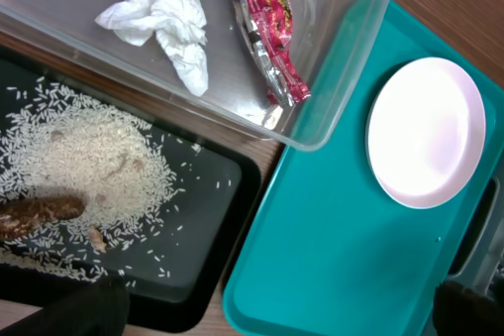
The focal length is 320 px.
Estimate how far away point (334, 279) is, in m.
0.41
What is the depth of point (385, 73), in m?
0.39
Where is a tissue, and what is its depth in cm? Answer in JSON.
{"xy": [137, 18], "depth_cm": 25.3}
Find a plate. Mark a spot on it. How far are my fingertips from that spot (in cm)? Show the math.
Where the fingertips would meet: at (279, 293), depth ~ 9.5 cm
Plate: at (427, 115), depth ~ 41.3 cm
Ahead = object depth - fingertip depth = 41.3 - 9.5 = 31.8 cm
Right of the fingertips ~ 18.7 cm
Down from the fingertips ~ -11.6 cm
Distance = sqrt(ahead**2 + right**2 + down**2) = sqrt(31.8**2 + 18.7**2 + (-11.6)**2) = 38.7 cm
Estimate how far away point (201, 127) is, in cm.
32.3
